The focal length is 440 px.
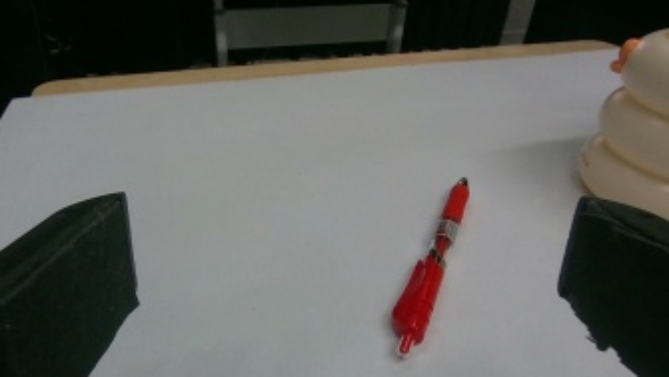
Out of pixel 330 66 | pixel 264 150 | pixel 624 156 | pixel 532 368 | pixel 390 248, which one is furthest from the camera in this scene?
pixel 330 66

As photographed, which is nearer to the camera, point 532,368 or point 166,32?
point 532,368

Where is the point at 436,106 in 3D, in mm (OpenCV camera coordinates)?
(93, -75, 406)

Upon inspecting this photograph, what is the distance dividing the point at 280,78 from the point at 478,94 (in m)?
0.197

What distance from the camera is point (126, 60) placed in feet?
5.374

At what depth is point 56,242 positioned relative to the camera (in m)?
0.065

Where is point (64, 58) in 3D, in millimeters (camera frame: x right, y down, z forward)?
(-969, -468, 1495)

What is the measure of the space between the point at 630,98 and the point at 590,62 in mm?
326

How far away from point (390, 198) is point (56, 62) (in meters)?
1.563

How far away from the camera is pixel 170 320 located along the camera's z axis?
0.191 metres

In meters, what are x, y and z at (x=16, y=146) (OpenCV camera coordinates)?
(-0.235, -0.031, 0.304)

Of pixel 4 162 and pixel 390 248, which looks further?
pixel 4 162

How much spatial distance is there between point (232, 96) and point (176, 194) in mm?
158

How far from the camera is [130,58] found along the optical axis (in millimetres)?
1638

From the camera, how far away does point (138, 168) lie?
289mm

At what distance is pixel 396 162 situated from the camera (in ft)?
1.043

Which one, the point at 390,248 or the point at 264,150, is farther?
the point at 264,150

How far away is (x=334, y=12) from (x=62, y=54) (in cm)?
104.5

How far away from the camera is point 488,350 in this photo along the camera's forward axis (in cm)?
19.2

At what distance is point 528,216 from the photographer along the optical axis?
0.275m

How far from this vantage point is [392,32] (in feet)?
6.078

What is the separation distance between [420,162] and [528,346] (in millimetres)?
155

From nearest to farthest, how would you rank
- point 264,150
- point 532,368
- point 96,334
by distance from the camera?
point 96,334 < point 532,368 < point 264,150
